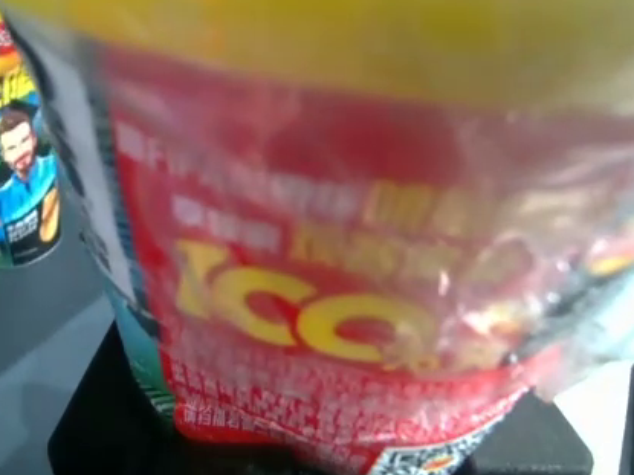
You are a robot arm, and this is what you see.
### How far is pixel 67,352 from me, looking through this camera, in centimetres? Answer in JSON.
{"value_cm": 29.6}

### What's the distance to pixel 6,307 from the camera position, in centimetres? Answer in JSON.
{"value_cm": 30.4}

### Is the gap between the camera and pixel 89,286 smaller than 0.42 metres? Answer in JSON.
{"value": true}

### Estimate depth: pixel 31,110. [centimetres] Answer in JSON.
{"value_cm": 26.9}

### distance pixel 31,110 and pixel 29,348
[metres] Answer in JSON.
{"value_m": 0.144}

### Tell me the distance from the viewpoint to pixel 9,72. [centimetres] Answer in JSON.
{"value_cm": 24.3}

